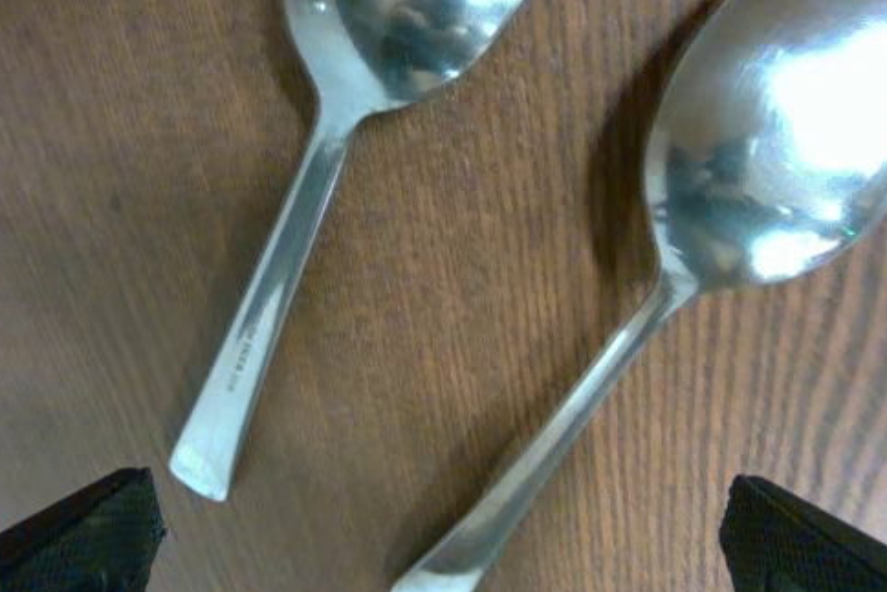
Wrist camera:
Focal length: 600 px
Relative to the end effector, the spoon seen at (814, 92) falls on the right.
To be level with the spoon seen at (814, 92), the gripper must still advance 1in.
